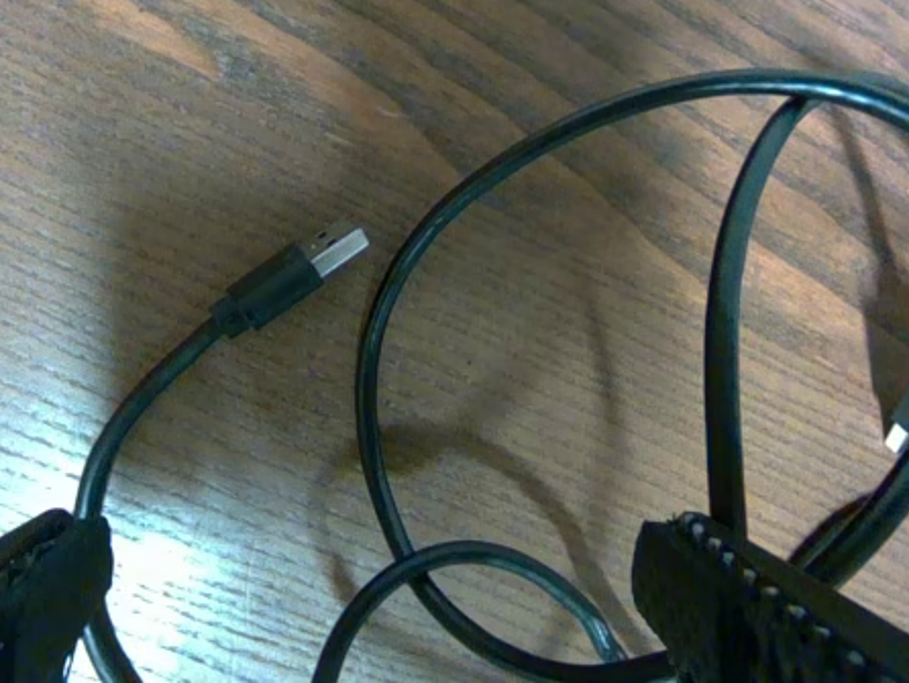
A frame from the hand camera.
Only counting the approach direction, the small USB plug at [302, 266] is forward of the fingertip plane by 6.4 cm.
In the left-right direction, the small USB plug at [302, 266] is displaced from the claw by 1.5 cm left.
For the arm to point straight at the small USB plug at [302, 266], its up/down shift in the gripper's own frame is 1.9 cm up.
